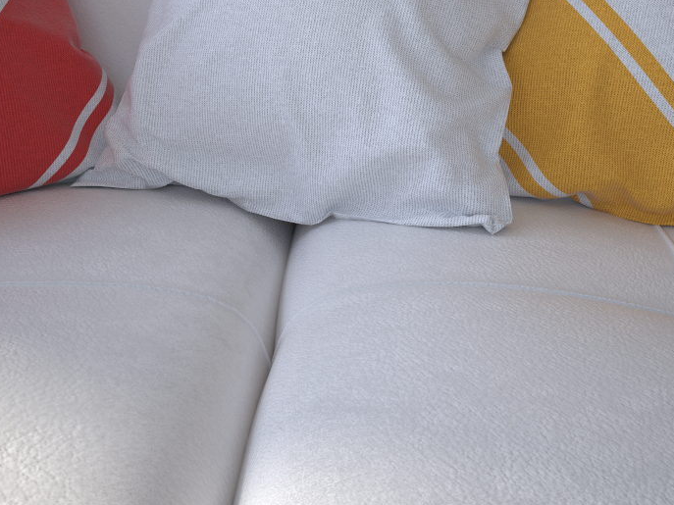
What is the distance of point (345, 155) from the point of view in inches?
36.7

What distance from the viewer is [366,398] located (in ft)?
1.97

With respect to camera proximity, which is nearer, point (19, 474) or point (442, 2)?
point (19, 474)

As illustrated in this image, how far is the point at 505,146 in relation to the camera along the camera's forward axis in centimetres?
100

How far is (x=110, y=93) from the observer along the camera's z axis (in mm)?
1093

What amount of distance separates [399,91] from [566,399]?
0.42m

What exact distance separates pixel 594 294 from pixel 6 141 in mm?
658

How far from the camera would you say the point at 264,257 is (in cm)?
96

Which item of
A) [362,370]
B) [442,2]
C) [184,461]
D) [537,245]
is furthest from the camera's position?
[442,2]

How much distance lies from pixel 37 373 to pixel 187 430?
119mm

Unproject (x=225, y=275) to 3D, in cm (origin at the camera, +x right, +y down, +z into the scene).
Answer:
(-11, 2, 86)

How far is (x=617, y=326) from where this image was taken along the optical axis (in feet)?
2.32

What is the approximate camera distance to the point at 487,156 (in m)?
0.94

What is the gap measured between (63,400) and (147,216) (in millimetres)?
393

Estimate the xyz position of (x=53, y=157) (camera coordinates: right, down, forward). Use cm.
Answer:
(-33, -11, 102)

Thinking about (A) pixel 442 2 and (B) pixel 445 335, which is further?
(A) pixel 442 2

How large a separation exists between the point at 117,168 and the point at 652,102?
611 mm

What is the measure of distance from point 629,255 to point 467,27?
0.97 feet

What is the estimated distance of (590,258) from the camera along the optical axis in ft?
2.84

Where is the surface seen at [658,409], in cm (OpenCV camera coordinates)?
(22, 11, 58)

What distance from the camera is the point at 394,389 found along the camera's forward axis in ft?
1.99

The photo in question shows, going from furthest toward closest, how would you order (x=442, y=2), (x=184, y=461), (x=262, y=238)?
(x=262, y=238), (x=442, y=2), (x=184, y=461)

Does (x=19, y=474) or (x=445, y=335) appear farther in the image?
(x=445, y=335)
